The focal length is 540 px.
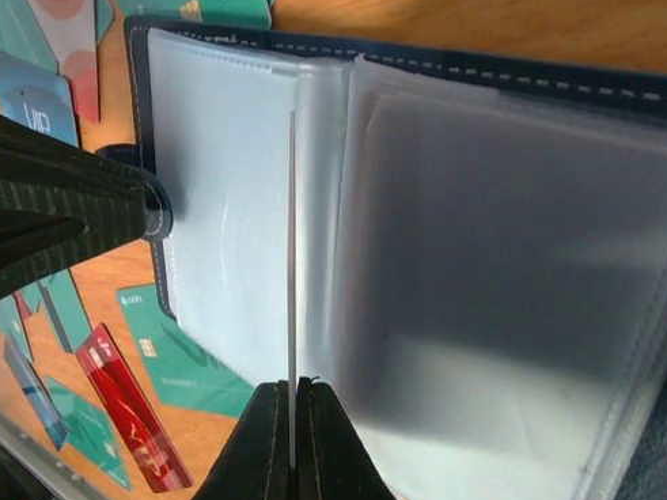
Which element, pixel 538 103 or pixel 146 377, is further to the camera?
pixel 146 377

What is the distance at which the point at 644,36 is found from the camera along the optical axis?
0.079m

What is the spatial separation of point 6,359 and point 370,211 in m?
0.389

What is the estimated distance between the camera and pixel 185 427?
0.226 meters

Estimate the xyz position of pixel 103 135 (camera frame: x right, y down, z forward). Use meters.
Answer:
(-0.083, -0.041, 0.185)

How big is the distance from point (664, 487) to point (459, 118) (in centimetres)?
7.0

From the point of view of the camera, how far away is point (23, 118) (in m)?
0.217

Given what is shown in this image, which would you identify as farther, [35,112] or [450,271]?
[35,112]

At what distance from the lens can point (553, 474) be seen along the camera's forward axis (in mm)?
102

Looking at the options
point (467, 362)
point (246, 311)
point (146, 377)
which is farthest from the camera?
point (146, 377)

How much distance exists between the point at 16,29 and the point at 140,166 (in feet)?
0.301

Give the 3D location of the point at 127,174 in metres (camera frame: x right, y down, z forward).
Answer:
(-0.054, -0.020, 0.135)

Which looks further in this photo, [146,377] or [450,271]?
[146,377]

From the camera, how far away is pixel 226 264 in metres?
0.144

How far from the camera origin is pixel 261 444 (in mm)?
71

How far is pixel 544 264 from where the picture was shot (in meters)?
0.089

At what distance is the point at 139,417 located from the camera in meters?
0.254

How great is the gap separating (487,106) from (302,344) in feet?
0.246

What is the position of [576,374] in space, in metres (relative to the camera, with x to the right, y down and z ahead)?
(0.040, 0.020, 0.092)

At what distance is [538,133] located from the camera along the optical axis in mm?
82

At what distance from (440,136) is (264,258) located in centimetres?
5.8

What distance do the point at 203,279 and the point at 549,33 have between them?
10.9cm

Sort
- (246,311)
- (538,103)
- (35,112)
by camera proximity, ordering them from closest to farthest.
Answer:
(538,103) → (246,311) → (35,112)
